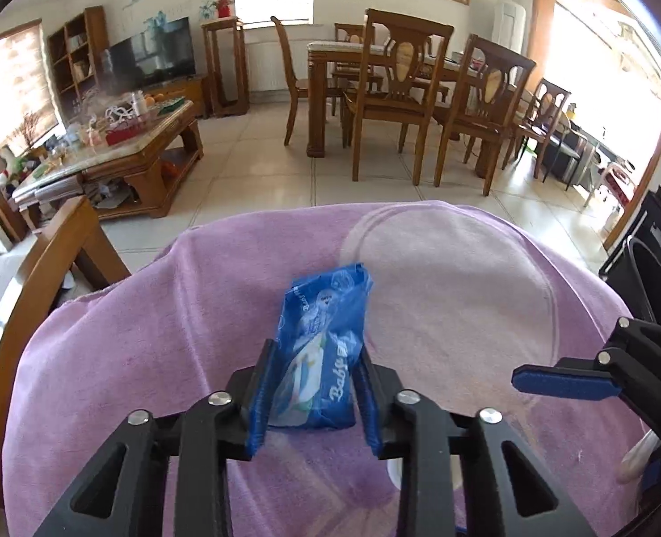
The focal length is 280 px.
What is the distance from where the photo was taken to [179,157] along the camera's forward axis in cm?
154.0

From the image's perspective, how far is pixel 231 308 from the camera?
0.14m

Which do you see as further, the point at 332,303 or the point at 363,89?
the point at 363,89

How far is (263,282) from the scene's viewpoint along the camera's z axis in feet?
0.49

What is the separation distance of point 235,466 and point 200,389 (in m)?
0.04

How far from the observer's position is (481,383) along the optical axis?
0.12 metres

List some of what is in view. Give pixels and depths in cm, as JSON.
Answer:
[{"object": "blue wipes packet", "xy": [321, 362], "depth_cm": 9.2}]

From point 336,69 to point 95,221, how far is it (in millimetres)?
2298

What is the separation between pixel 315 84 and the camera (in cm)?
135.6

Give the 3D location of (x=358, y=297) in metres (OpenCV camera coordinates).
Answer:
(0.011, 0.012, 0.111)

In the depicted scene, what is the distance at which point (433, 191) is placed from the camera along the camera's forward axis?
5.046ft

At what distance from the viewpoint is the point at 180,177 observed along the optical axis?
4.658 ft

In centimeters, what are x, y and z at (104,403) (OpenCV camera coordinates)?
(-11.5, 6.8, 9.4)

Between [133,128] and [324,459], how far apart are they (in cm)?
163.3

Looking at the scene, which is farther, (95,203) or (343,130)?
(343,130)

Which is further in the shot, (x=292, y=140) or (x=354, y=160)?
(x=292, y=140)

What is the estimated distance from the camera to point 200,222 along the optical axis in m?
1.25

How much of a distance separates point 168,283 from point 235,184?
1.49 meters
